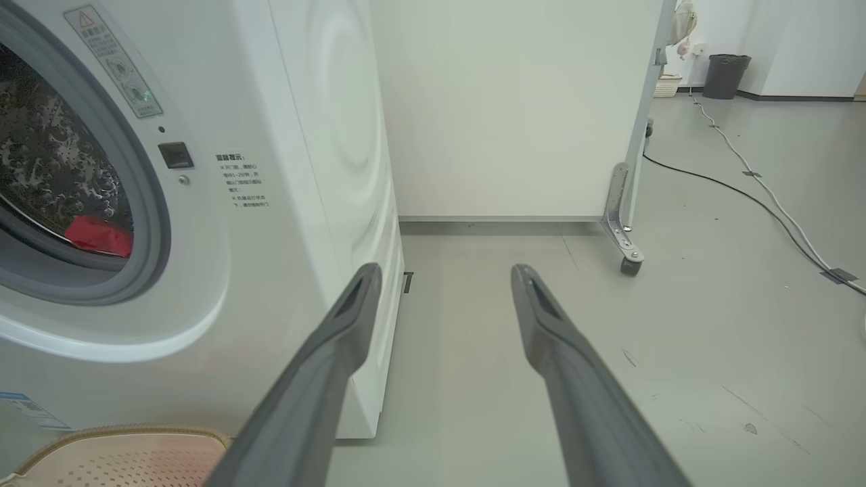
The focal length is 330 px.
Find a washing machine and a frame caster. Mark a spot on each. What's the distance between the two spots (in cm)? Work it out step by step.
Washing machine: pixel (199, 210), depth: about 28.8 cm
Frame caster: pixel (632, 258), depth: about 78.1 cm
Gap across the image: about 68.5 cm
Depth gap = 78.1 - 28.8 = 49.3 cm
Straight-line distance = sqrt(gap across the image^2 + depth gap^2) = sqrt(68.5^2 + 49.3^2) = 84.4 cm
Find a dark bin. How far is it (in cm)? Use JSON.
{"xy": [728, 65], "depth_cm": 234.1}
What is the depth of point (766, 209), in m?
1.030
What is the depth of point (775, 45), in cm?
216.4
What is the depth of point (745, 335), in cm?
63.0
